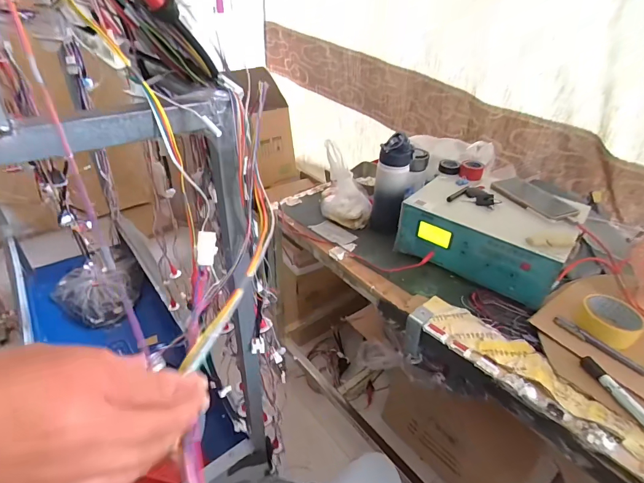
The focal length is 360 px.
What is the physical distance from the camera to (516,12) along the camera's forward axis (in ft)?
2.89

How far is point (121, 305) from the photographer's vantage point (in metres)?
1.55

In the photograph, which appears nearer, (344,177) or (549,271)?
(549,271)

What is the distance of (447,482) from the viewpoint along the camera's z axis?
3.558 ft

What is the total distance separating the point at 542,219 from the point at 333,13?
115.2cm

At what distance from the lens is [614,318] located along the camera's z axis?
2.102ft

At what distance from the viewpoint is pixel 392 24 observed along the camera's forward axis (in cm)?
119.4

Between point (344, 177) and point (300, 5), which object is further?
point (300, 5)

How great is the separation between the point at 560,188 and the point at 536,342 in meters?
0.58

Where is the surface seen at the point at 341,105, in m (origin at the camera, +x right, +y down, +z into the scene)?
(0.083, -0.564, 1.483)

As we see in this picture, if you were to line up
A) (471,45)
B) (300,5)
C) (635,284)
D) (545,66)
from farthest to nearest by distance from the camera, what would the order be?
(300,5) → (471,45) → (545,66) → (635,284)

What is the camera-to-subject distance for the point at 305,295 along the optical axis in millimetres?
1408

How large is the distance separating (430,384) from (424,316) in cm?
35.1

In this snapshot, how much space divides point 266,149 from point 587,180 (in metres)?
1.17

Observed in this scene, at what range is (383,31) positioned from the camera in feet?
4.04

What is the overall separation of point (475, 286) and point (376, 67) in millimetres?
923

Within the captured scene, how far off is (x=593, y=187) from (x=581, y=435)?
2.355 feet

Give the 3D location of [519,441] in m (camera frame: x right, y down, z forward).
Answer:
(0.464, 0.470, 0.841)

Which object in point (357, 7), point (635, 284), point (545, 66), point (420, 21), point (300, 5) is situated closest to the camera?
point (635, 284)

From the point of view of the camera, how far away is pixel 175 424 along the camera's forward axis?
8.50 inches

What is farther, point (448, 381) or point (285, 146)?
point (285, 146)

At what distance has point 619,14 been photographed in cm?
76.6

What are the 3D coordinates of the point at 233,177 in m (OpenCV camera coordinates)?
(-0.113, -0.081, 0.456)
